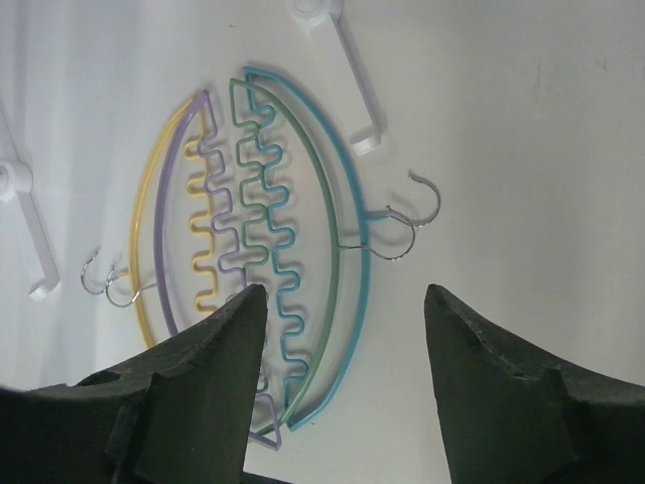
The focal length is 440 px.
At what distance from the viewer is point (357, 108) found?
0.450 metres

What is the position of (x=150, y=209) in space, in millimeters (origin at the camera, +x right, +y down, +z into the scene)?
(-218, -42, 568)

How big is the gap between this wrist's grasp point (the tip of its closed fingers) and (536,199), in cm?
31.7

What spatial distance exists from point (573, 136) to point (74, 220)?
623mm

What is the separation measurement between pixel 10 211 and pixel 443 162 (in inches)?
23.81

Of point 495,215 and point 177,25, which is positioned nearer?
point 495,215

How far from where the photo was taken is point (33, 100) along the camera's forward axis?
664mm

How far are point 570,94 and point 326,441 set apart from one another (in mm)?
423

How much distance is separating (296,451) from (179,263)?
25.9cm

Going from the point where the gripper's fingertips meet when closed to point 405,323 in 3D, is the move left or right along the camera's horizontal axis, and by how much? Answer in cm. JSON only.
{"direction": "right", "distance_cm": 7.7}

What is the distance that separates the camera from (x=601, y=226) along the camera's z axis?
37.3 centimetres

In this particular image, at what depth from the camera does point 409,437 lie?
1.406ft

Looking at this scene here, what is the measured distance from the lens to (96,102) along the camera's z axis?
61.6cm

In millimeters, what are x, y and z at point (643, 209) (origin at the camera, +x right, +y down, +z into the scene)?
(282, -29, 361)

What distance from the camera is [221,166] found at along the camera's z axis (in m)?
0.528

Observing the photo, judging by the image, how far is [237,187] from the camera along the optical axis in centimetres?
51.8

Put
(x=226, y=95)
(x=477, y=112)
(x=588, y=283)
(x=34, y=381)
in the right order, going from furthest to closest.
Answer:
(x=34, y=381) > (x=226, y=95) > (x=477, y=112) > (x=588, y=283)

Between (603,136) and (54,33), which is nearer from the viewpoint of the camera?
(603,136)

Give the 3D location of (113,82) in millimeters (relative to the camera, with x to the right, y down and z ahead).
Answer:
(-282, -217, 605)

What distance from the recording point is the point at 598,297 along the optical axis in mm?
371

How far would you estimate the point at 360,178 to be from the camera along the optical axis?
1.512ft

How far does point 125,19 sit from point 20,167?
262mm

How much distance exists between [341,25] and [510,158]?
0.778 feet

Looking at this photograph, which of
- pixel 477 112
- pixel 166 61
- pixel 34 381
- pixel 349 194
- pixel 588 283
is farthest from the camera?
pixel 34 381

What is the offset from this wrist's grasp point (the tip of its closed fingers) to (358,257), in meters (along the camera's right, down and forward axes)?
(0.030, -0.001, 0.306)

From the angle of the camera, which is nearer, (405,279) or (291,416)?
(405,279)

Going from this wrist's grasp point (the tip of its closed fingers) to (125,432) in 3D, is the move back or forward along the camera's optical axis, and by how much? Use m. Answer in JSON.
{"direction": "back", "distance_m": 0.091}
